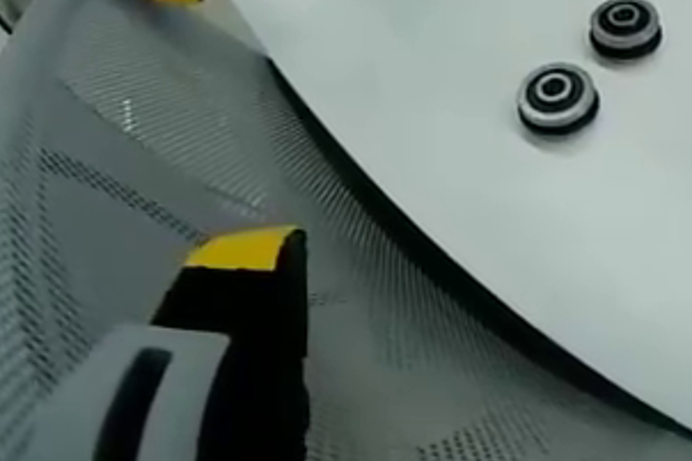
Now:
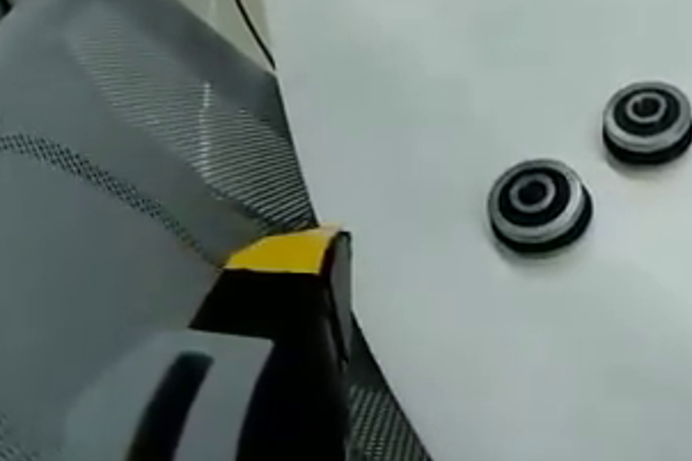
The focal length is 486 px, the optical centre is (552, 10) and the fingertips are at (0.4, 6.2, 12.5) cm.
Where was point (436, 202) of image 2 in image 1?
[463, 114]
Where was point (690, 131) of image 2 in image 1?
[659, 32]
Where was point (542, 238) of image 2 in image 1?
[564, 122]
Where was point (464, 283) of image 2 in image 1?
[507, 170]
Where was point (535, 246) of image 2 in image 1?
[558, 129]
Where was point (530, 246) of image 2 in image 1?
[554, 129]
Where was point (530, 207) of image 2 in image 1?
[552, 98]
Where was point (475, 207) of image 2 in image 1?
[503, 104]
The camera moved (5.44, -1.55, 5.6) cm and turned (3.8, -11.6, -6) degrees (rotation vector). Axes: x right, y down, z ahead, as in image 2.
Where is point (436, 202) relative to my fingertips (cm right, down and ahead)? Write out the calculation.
In image 1: (463, 114)
Lens distortion: large, but it has little effect on this depth
Corrected for the turn = (463, 114) rotated by (-3.8, 11.6, 6) degrees = (550, 141)
Parallax in x = 550 − 436 = 114 px
Pixels from centre = 550 − 552 = -2 px
Depth = (focal length × move right − pixels from centre × move ahead) ÷ parallax = (486 × 5.44 − (-2) × 5.6) ÷ 114 = (2643.84 − (-11.2)) ÷ 114 = 2655.04 ÷ 114 = 23.3 cm
Right of the camera ≈ -6.0 cm
Down from the camera ≈ 9.9 cm
From the fingertips = (right, down, depth) − fingertips = (-6.0, 9.9, 23.3) − (0.4, 6.2, 12.5) = (-6.4, 3.7, 10.8) cm
Would the fingertips close on that exact spot? no
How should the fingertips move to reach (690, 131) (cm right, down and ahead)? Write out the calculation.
In image 1: (659, 32)
Lens distortion: too large to triangulate
Depth by eye ≈ 21.4 cm
Right of the camera ≈ 6.4 cm
Down from the camera ≈ 5.6 cm
From the fingertips = (right, down, depth) − fingertips = (6.4, 5.6, 21.4) − (0.4, 6.2, 12.5) = (6.0, -0.6, 8.9) cm
Would the fingertips close on that exact spot? no
